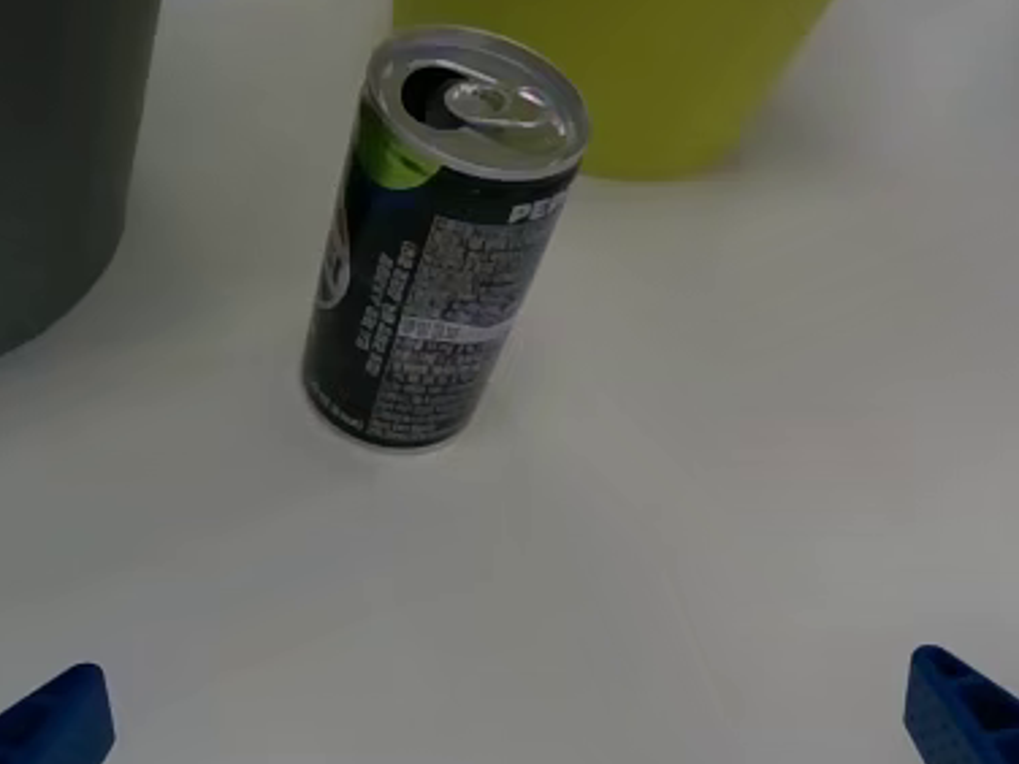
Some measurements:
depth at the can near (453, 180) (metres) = 0.226
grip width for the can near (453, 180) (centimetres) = 5.0
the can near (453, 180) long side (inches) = 4.4
